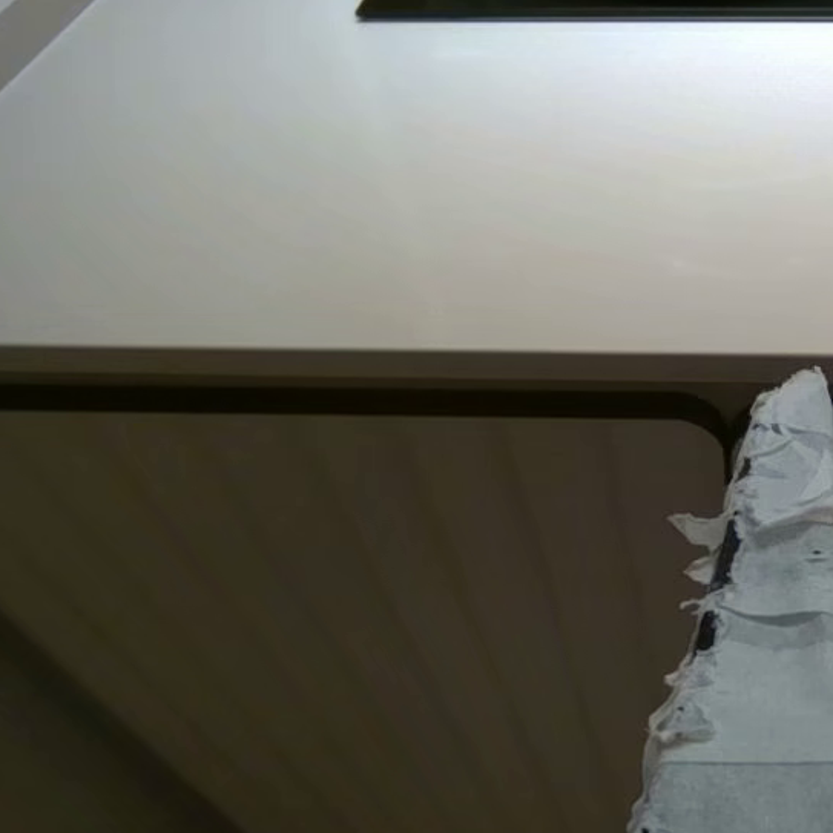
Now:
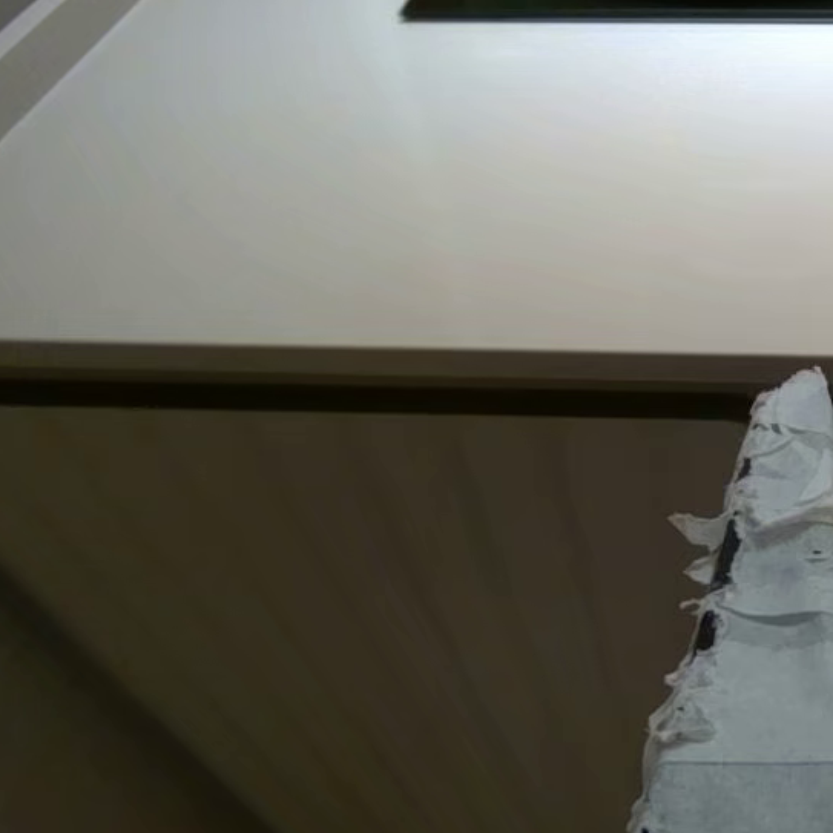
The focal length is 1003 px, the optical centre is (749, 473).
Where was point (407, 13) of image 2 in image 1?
[363, 12]
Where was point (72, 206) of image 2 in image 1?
[22, 208]
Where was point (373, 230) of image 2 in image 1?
[326, 231]
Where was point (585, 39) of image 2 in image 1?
[544, 38]
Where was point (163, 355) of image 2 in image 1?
[111, 357]
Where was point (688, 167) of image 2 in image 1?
[643, 166]
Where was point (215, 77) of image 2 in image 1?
[170, 78]
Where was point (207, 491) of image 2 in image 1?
[162, 495]
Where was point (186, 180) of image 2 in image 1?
[138, 181]
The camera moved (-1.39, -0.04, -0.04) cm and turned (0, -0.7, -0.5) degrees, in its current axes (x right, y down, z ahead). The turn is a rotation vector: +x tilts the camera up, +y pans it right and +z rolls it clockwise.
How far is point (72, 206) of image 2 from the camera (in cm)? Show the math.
Match in image 1: (22, 208)
Lens distortion: too large to triangulate
Depth by eye ≈ 46.6 cm
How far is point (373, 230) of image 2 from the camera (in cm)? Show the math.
Match in image 1: (326, 231)
Lens distortion: small
With the camera's turn undone = (326, 231) rotated by (0, 0.7, 0.5) degrees = (342, 229)
Parallax in x = 342 − 373 = -31 px
Pixels from centre = 342 − 749 = -407 px
Depth = (focal length × move right − pixels from centre × move ahead) ÷ parallax = (1003 × (-1.39) − (-407) × (-0.04)) ÷ (-31) = (-1394.17 − 16.28) ÷ (-31) = -1410.45 ÷ (-31) = 45.5 cm
